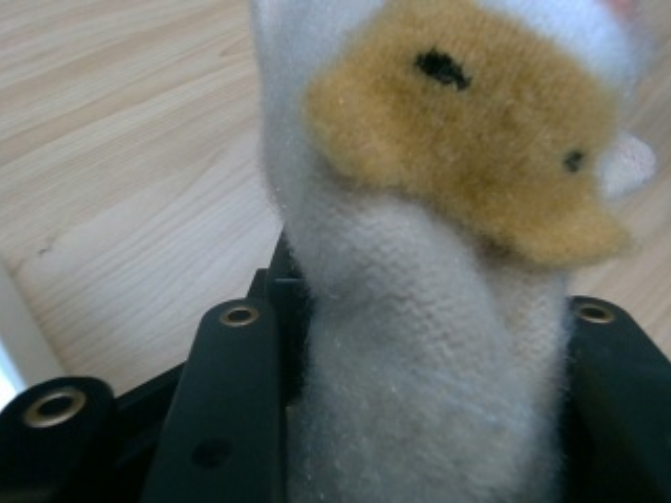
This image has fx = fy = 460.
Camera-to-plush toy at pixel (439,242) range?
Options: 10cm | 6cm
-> 6cm
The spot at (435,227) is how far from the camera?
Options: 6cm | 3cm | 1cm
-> 6cm
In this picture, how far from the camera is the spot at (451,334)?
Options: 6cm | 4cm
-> 6cm
